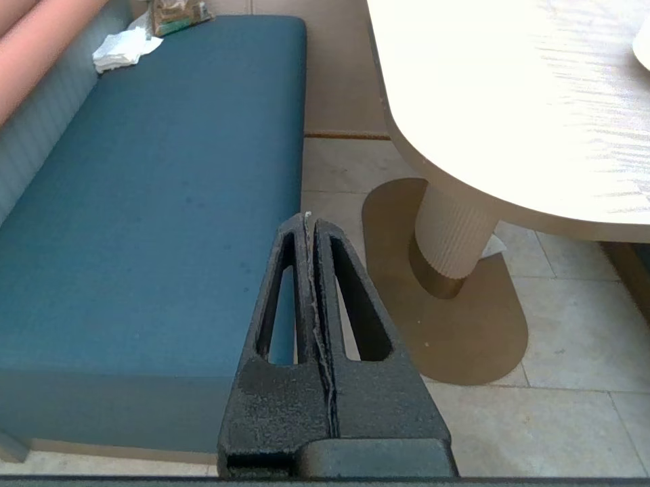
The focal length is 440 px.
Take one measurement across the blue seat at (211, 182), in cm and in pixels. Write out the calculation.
Actual size ≈ 115.5 cm
Opposite edges: (40, 438), (305, 43)
Size in pixels = √((305 − 40)² + (438 − 43)²) = 476 px
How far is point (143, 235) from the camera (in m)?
0.74
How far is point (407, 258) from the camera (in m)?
1.25
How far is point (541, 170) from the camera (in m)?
0.38
